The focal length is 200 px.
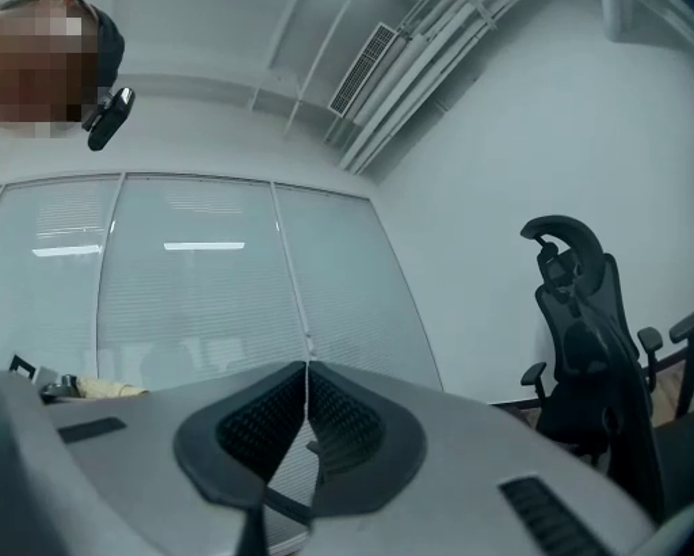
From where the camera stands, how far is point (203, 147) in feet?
4.088

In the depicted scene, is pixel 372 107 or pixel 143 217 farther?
pixel 372 107

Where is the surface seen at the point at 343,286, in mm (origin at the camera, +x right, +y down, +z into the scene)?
(-23, 64, 1484)

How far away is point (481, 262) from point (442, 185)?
2.659 ft

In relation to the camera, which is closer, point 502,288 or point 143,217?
point 143,217

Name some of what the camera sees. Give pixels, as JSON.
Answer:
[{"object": "yellow clothing", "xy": [113, 388]}]

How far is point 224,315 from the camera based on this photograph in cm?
94.5

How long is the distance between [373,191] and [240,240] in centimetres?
170.8

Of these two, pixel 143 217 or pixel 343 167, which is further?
pixel 343 167

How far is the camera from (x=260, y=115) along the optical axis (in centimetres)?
181.8

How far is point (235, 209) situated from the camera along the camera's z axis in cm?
121.9

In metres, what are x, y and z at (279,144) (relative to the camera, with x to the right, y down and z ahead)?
(-0.648, -1.370, 1.766)

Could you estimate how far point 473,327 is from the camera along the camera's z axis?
162.9cm

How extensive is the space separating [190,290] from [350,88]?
2.045 metres

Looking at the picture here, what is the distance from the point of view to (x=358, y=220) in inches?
75.93

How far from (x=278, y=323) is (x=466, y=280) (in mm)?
1548

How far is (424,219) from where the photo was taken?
1978mm

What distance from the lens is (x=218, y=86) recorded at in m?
1.365
